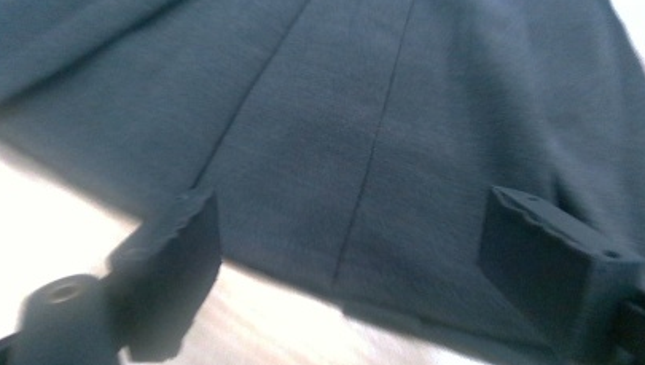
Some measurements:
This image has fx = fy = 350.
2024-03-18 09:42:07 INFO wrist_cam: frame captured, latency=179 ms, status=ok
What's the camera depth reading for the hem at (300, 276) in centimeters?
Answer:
~13.5 centimetres.
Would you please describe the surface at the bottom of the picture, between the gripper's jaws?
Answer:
It is a pale, brightly lit surface with a light beige tint.
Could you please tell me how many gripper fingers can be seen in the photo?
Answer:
There are two gripper fingers in view.
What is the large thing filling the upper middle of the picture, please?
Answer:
It is a piece of dark grey fabric with some seams and folds.
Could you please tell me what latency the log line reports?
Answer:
The log line reports a latency of 179 ms.
